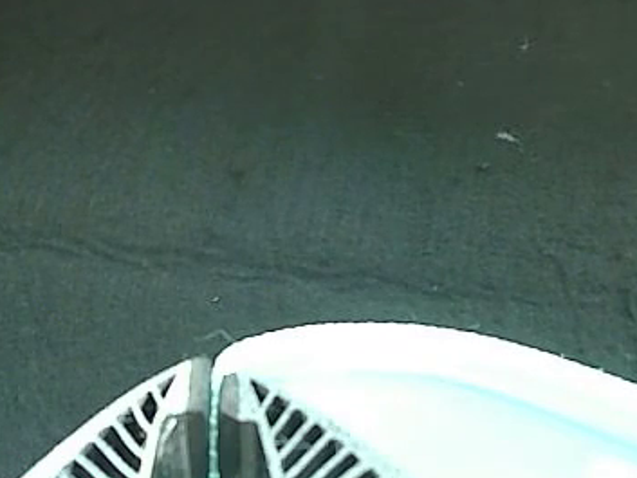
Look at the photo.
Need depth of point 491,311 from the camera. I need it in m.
0.281 metres

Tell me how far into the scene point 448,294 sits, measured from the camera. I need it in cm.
28.6 centimetres

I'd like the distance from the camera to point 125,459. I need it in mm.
116 millimetres

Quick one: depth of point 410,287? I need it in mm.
290 millimetres

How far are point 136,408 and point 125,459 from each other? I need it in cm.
1.3 centimetres

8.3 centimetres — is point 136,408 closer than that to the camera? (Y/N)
N

